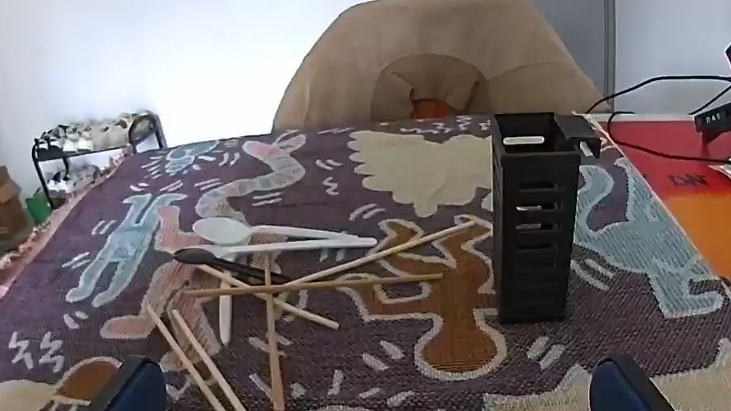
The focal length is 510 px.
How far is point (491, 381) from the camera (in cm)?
28.4
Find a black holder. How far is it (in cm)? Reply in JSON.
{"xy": [545, 186], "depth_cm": 27.8}
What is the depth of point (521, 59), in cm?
76.7
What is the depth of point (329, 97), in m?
0.869
